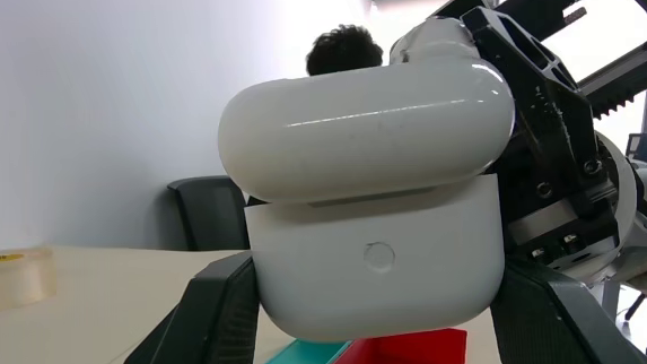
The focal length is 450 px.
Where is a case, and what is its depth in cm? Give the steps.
Pixel: (373, 236)
Edges: (258, 279), (502, 247)
Size in the image = √((502 − 258)² + (279 − 247)²) = 246 px
Actual size ≈ 4.9 cm
Distance from the camera = focal length × actual size / size in the image = 450 × 4.9 / 246 = 9.0 cm
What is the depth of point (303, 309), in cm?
8.9
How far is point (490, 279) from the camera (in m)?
0.086
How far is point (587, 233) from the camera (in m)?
0.117
